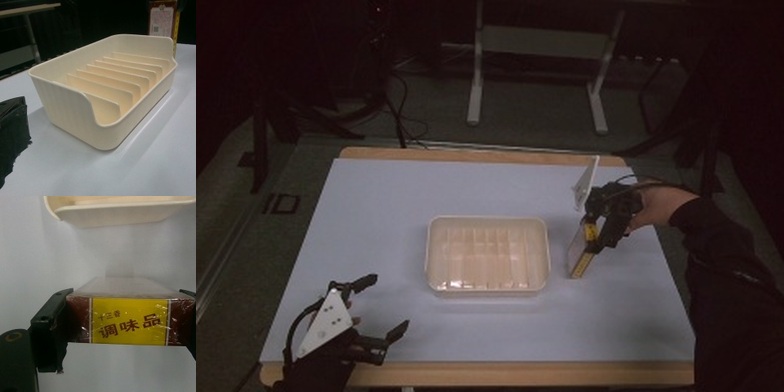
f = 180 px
1. Judging from the image, how far is the surface at (23, 378) from the yellow label at (130, 326) (centimetres)? Just the number.
4.8
2. am i right that the surface at (189, 255) is further from camera than the yellow label at (130, 326)
Answer yes or no.
Yes
3. Which one is closer to the lens, the surface at (136, 220) or the surface at (23, 378), in this image?
surface at (23, 378)
4. Give me the depth of the surface at (24, 206). Answer in centimetres. Just the number.
22.9
5. I want to know how far the surface at (136, 242) is from the camera. Answer in centimetres. Just the number.
21.9
6. How far away does the surface at (129, 368) sit from the point where this was shot (centimetres)? Just the number.
24.4
7. What distance separates the surface at (120, 212) from the camera (centimetres)? Just the number.
15.0
